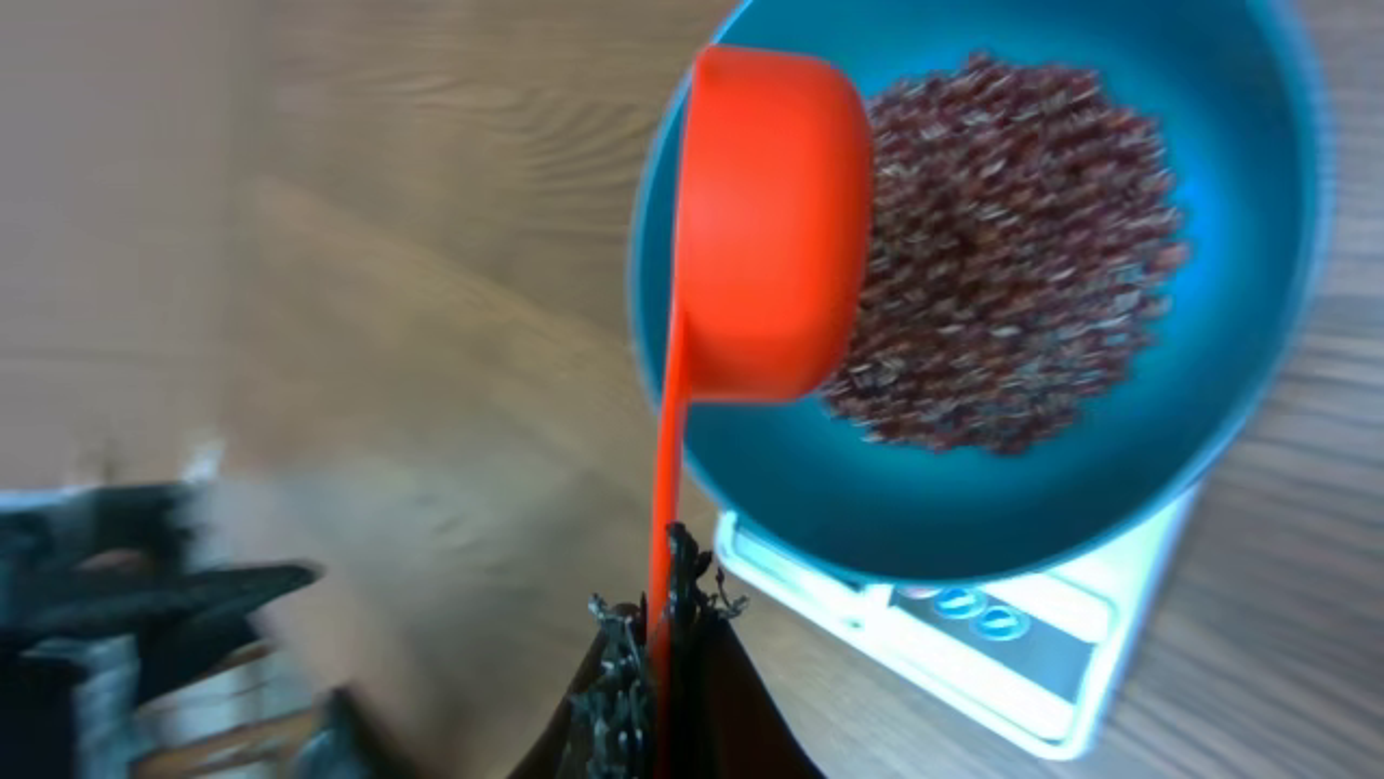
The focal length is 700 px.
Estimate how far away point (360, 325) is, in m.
0.575
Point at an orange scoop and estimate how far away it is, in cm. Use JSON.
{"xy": [770, 239], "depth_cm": 10.0}
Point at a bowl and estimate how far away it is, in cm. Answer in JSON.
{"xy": [1279, 258], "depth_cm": 13.3}
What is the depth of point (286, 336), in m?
0.677
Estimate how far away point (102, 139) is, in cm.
65.9
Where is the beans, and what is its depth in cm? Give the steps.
Position in the image: (1017, 239)
Endpoints: (983, 448), (1043, 66)
Apparent size = sqrt((1043 - 983)**2 + (448 - 66)**2) = 387 px
True size ~ 11.1 cm
Distance from the camera = focal length * true size / apparent size = 700 * 11.1 / 387 = 20.1 cm
